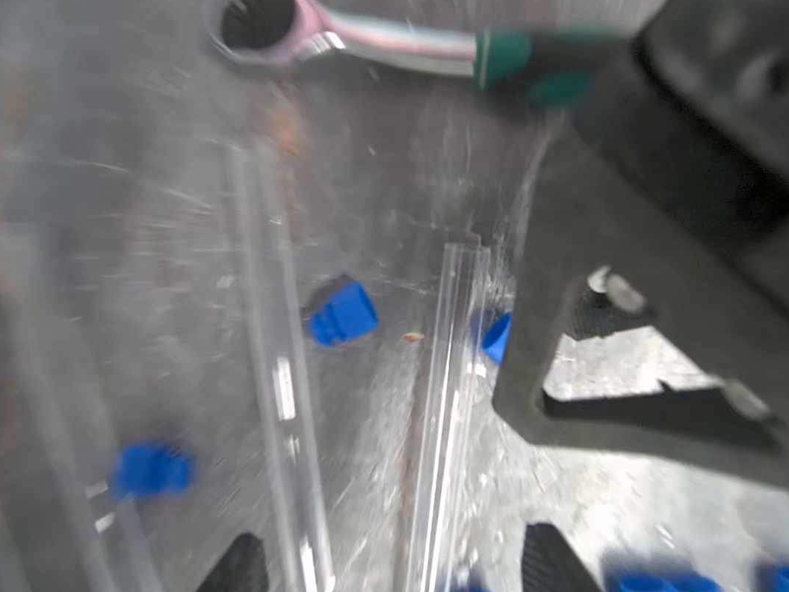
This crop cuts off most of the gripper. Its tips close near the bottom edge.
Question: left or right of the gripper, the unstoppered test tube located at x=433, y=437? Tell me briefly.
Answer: My answer: right.

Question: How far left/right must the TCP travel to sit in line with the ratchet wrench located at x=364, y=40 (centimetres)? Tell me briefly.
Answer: Roughly 0.8 cm left for the ratchet wrench located at x=364, y=40.

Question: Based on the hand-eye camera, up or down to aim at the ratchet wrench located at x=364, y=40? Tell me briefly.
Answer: Looks like up.

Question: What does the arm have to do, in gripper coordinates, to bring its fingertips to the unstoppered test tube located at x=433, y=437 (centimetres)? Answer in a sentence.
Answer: Move the gripper 1.5 cm right, 3.1 cm down and 6.6 cm forward.

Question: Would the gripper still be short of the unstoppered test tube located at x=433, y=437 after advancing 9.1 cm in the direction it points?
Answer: nope

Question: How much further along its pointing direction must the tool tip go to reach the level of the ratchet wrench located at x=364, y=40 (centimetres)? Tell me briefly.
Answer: Approx. 12.1 cm.

